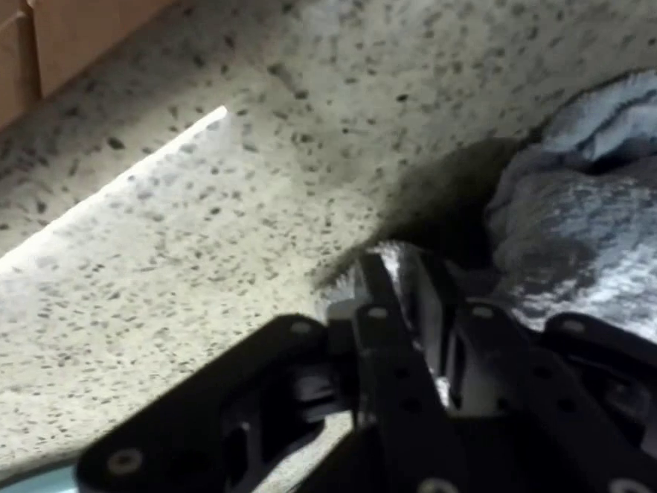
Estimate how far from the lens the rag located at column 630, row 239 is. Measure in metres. 0.162 metres
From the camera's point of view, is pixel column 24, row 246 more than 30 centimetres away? no
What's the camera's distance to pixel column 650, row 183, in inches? 6.6 inches
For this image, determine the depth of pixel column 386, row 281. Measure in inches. 5.9 inches
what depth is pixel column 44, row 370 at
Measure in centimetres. 19.1 centimetres
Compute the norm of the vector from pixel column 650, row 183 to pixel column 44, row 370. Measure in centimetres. 20.9 centimetres
